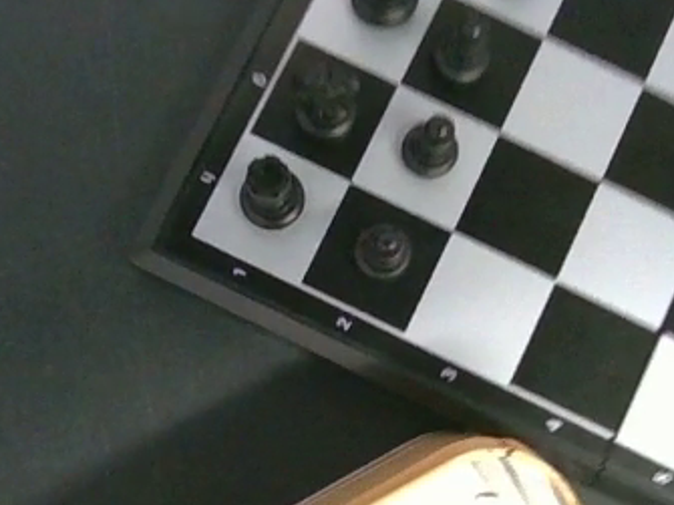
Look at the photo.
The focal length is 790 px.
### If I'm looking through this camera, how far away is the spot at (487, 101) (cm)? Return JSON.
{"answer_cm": 22.6}

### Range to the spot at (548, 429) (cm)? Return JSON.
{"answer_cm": 21.2}

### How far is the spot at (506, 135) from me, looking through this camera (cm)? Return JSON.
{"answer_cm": 22.5}

